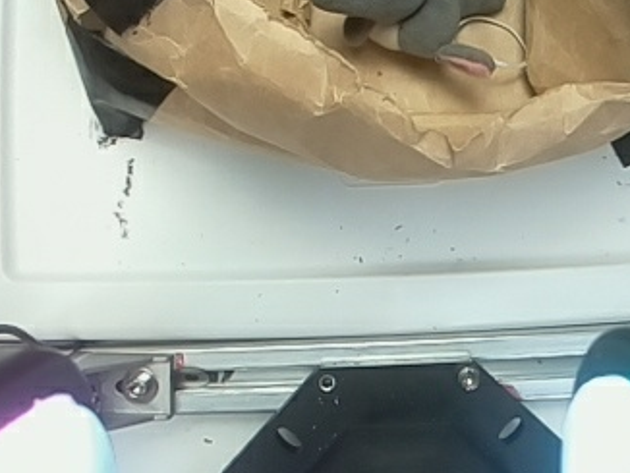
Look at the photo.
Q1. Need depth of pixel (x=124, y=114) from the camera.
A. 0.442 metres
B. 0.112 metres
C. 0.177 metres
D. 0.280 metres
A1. D.

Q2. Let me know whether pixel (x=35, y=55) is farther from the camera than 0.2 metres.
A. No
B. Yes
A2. B.

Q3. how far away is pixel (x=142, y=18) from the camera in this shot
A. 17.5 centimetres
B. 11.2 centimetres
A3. A.

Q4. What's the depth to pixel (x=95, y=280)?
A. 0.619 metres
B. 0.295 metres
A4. B.

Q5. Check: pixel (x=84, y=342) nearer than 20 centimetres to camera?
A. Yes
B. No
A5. B.

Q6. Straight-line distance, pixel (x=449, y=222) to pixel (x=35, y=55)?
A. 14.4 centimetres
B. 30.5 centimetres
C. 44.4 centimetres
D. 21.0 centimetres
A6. D.

